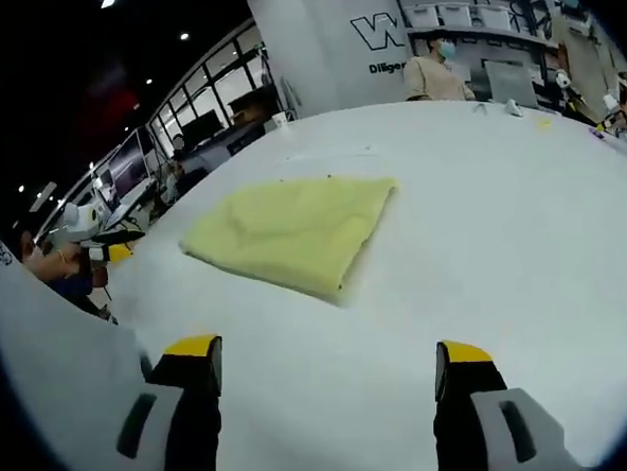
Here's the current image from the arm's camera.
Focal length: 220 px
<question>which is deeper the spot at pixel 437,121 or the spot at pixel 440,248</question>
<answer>spot at pixel 437,121</answer>
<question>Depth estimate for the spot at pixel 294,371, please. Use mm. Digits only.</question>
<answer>169</answer>
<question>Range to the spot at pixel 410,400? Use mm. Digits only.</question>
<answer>118</answer>
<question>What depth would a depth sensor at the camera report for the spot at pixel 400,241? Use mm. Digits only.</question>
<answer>240</answer>
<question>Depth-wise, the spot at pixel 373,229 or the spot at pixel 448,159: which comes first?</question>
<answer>spot at pixel 373,229</answer>
